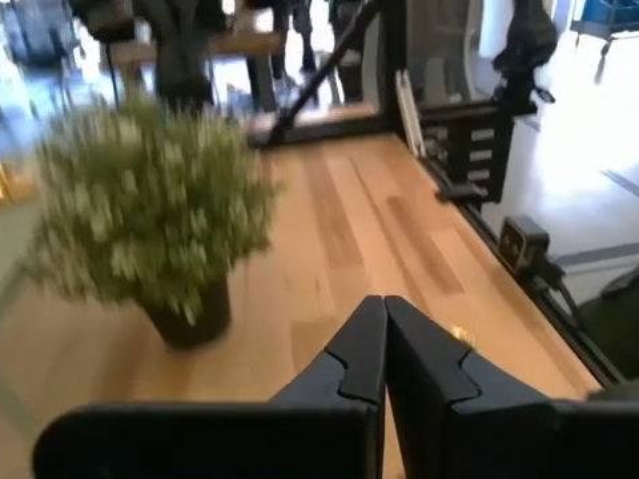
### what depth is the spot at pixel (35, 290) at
19.9 inches.

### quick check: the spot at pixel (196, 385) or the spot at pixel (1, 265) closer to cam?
The spot at pixel (1, 265).

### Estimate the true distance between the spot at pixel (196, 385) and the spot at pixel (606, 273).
81.5 inches.

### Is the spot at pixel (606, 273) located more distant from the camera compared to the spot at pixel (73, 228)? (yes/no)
Yes.

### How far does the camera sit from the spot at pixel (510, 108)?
34.4 inches.

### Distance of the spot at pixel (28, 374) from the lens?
15.9 inches.

